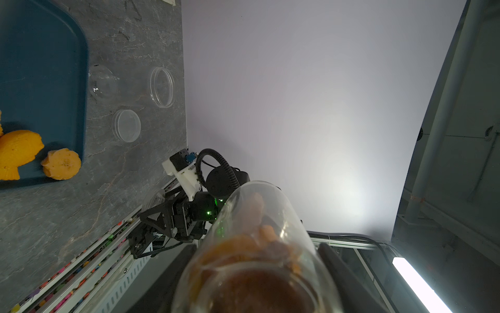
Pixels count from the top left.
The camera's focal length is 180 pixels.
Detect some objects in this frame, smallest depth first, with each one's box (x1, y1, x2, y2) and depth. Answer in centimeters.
1. orange peel: [41, 148, 81, 180]; 24.1 cm
2. clear petri dish: [88, 64, 118, 100]; 30.8 cm
3. clear petri dish: [112, 110, 141, 143]; 35.9 cm
4. clear petri dish: [148, 67, 174, 108]; 48.3 cm
5. white fluorescent light: [392, 257, 452, 313]; 54.9 cm

